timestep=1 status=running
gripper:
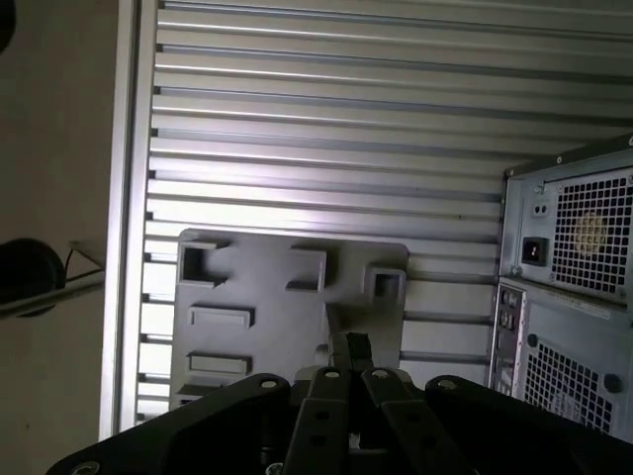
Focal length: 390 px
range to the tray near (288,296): 36.8cm.
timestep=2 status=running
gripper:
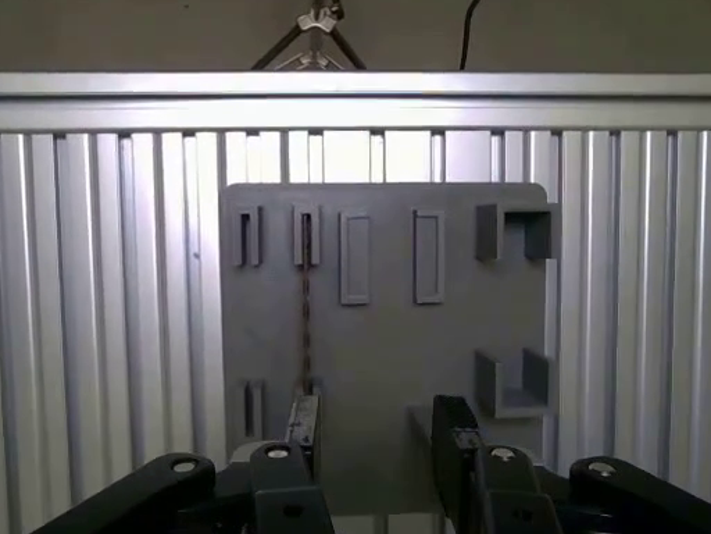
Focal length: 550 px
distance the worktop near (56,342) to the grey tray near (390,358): 21.4cm.
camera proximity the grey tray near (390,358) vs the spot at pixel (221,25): The grey tray near (390,358).
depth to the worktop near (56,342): 34.0cm.
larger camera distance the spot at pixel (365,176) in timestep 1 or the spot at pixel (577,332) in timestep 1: The spot at pixel (365,176) in timestep 1.
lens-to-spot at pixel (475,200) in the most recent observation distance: 35.1cm.
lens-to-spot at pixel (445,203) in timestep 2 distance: 34.9cm.
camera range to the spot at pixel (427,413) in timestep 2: 35.1cm.
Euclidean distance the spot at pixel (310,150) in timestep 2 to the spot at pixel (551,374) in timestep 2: 20.2cm.
